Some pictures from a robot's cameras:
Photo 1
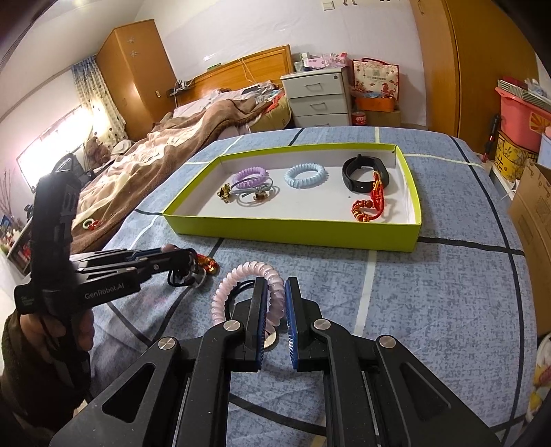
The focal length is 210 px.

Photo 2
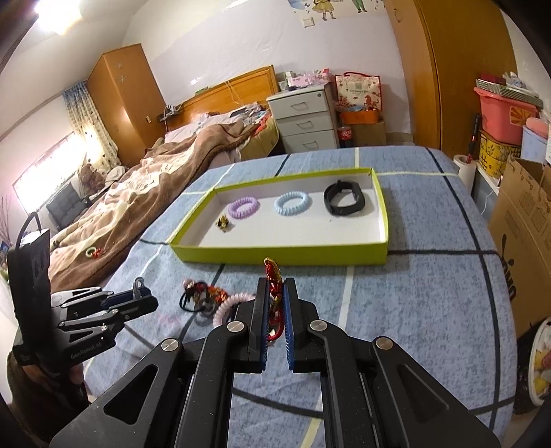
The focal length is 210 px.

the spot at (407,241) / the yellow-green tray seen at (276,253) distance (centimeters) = 14.6
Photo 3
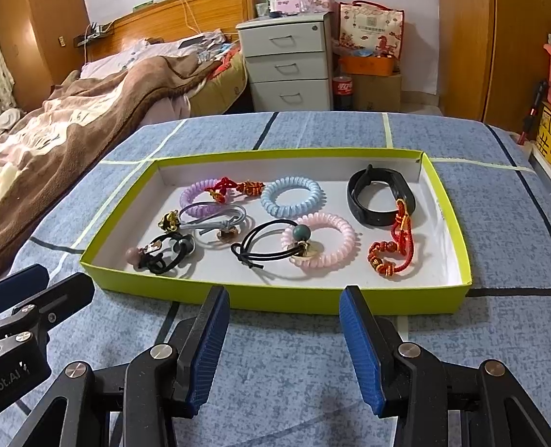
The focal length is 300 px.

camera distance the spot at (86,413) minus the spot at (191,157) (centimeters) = -24.4
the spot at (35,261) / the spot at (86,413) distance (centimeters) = 29.7
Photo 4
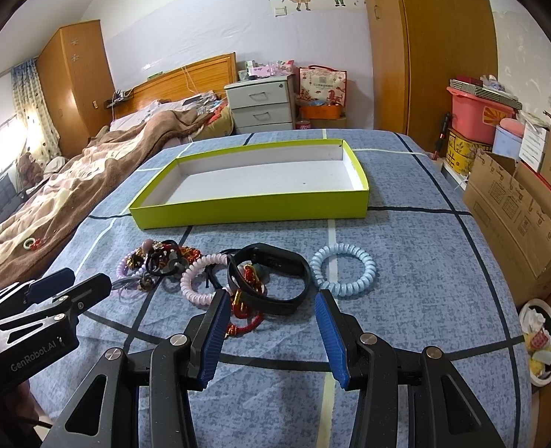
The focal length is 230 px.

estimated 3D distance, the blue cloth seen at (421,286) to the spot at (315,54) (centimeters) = 182.8
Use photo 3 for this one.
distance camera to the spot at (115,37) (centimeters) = 164.5
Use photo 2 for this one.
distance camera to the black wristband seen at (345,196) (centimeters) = 29.1
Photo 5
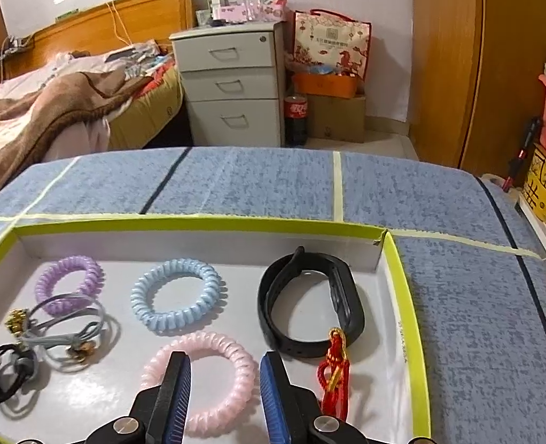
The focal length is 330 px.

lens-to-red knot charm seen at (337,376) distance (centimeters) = 12.6
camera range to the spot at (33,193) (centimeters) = 30.7
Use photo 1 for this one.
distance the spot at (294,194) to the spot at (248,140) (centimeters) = 26.3
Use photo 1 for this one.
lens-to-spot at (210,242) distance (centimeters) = 23.0
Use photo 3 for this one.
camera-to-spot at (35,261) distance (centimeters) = 25.2
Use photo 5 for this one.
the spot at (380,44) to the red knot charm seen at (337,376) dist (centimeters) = 168.4
